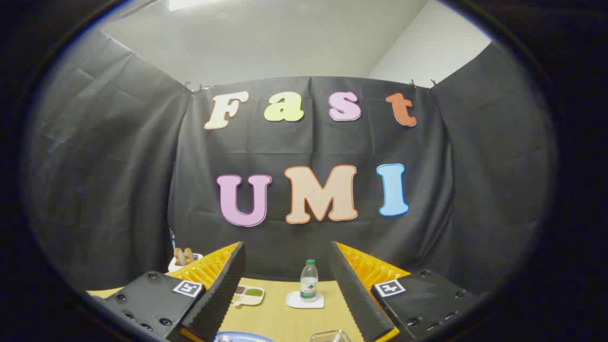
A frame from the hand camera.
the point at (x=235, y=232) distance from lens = 79 centimeters
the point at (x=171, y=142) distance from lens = 89 centimeters
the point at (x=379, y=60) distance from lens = 180 centimeters
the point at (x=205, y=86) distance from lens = 110 centimeters
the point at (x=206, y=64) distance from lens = 173 centimeters
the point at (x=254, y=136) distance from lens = 91 centimeters
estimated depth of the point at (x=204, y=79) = 200 centimeters
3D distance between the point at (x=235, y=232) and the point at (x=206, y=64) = 247 centimeters
